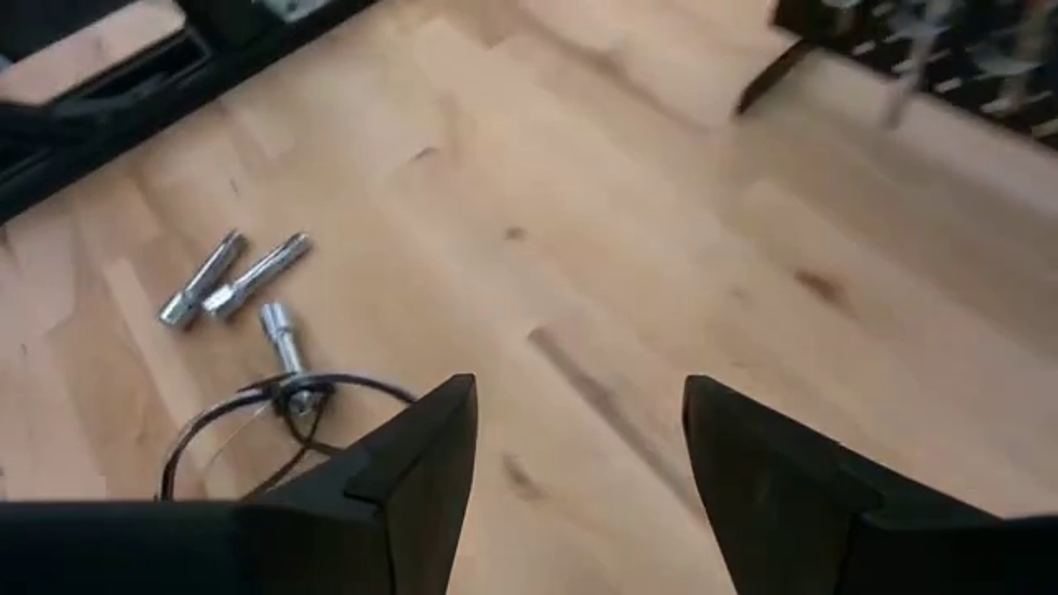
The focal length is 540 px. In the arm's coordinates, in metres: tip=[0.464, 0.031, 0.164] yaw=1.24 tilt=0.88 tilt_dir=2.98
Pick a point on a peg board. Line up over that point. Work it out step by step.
Peg board: pixel (956, 83)
Spot straight below the gripper: (620, 503)
Error right in the picture ≈ 0.197 m
Error up in the picture ≈ 0.207 m
Picture right, in the arm's axes = (cos(yaw), sin(yaw)) = (cos(1.24), sin(1.24)) = (0.325, 0.946)
Picture up, in the arm's axes = (-sin(yaw), cos(yaw)) = (-0.946, 0.325)
Move = error right × picture right + error up × picture up = 0.197 × (0.325, 0.946) + 0.207 × (-0.946, 0.325) = (-0.132, 0.254) m
New position = tip + move = (0.464, 0.031) + (-0.132, 0.254) = (0.332, 0.285) m
Length of the move = √((-0.132)² + 0.254²) = 0.286 m
Lined up before moving (within 0.02 m)? 0.286 ≥ 0.02, so no
